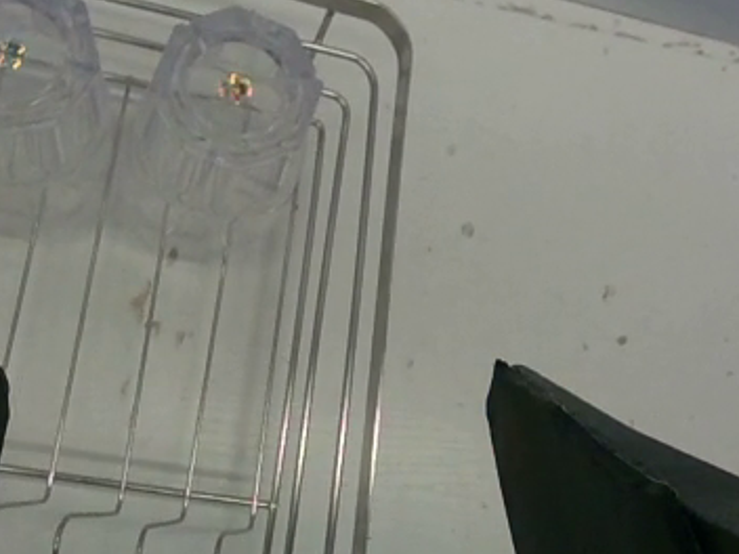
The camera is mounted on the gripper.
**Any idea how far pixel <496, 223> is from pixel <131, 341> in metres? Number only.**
0.21

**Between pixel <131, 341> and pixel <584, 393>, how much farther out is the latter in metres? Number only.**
0.07

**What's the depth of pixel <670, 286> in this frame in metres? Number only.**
0.50

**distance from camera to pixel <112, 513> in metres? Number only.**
0.37

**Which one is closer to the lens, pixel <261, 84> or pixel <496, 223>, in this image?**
pixel <261, 84>

